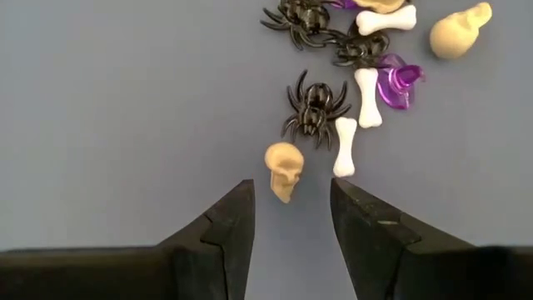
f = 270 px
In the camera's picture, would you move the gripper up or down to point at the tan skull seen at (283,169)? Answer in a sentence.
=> Camera frame says up.
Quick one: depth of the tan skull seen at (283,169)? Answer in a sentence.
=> It's about 4.3 inches away.
